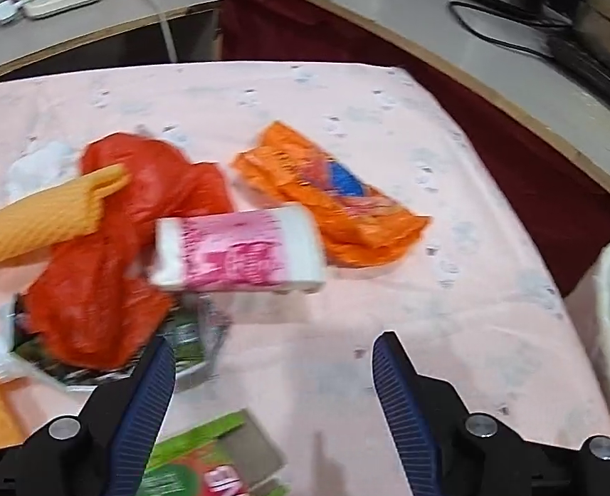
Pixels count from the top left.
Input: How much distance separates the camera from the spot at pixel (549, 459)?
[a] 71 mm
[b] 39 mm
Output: a
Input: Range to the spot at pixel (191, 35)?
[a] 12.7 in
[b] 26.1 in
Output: b
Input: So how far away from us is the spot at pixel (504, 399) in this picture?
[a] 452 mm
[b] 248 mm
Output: b
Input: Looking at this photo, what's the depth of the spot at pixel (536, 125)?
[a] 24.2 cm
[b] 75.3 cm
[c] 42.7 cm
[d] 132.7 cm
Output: c
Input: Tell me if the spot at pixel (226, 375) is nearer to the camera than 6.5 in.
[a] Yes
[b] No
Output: b
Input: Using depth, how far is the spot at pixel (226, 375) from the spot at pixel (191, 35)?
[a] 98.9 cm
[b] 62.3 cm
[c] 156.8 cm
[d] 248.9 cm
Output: b
